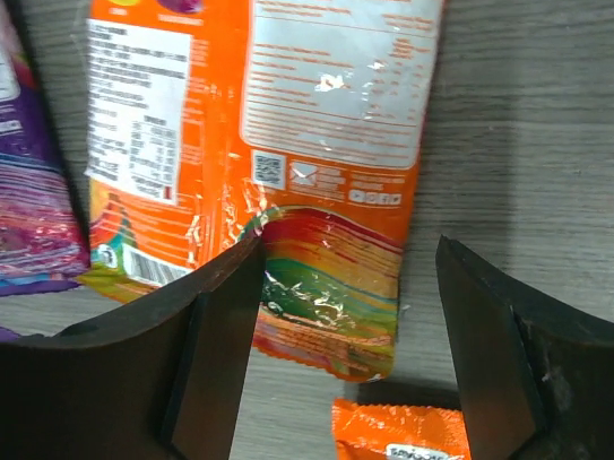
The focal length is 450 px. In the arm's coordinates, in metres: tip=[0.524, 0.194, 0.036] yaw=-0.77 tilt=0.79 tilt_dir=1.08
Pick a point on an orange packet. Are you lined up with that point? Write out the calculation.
Orange packet: pixel (328, 111)
Going straight down, the gripper lands at: (349, 246)
Gap right in the picture ≈ -0.003 m
Gap up in the picture ≈ 0.045 m
Picture right, in the arm's axes = (cos(yaw), sin(yaw)) = (cos(-0.77), sin(-0.77)) = (0.718, -0.696)
Picture up, in the arm's axes = (-sin(yaw), cos(yaw)) = (0.696, 0.718)
Move = gap right * picture right + gap up * picture up = -0.003 * (0.718, -0.696) + 0.045 * (0.696, 0.718) = (0.029, 0.034) m
New position = tip + move = (0.524, 0.194) + (0.029, 0.034) = (0.553, 0.228) m
Length of the move = sqrt(0.029^2 + 0.034^2) = 0.045 m
Lined up (within 0.02 m)? 0.045 >= 0.02, so no
